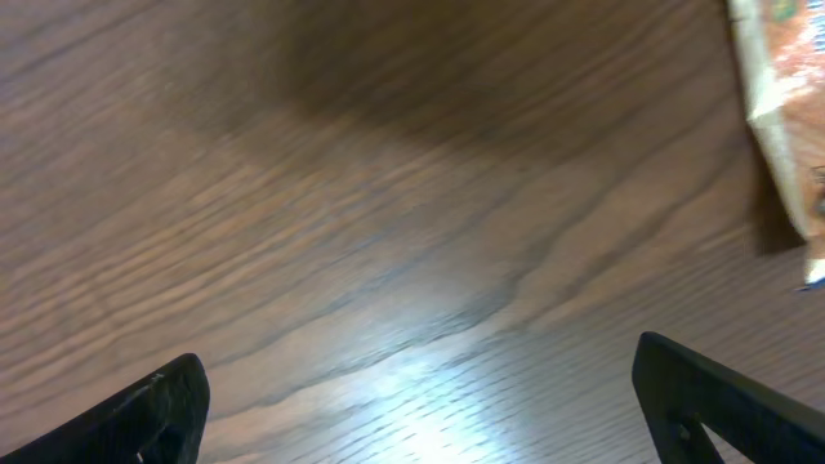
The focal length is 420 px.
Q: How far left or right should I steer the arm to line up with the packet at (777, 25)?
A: right by 5.2 inches
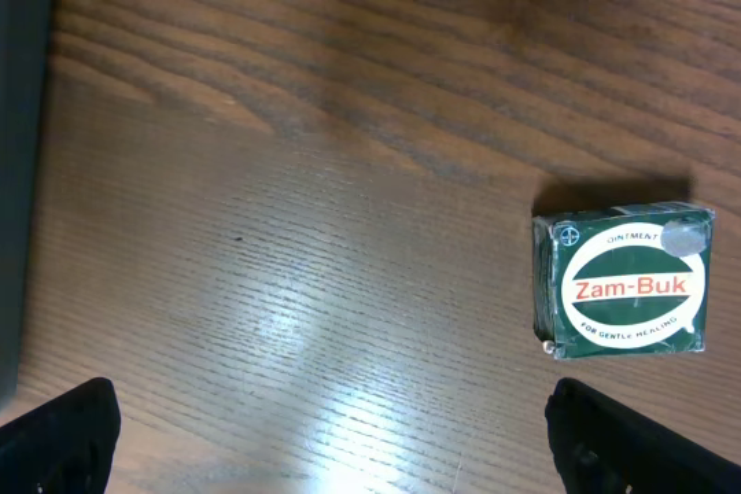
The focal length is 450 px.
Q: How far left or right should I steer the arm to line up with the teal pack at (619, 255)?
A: right by 4.8 inches
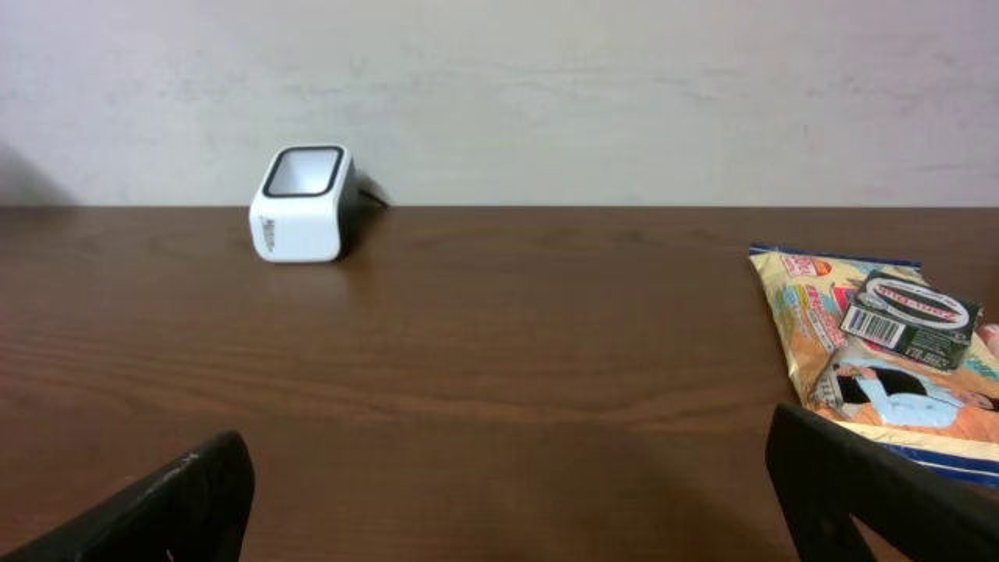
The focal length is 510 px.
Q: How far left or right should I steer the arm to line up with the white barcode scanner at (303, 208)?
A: left by 7.3 inches
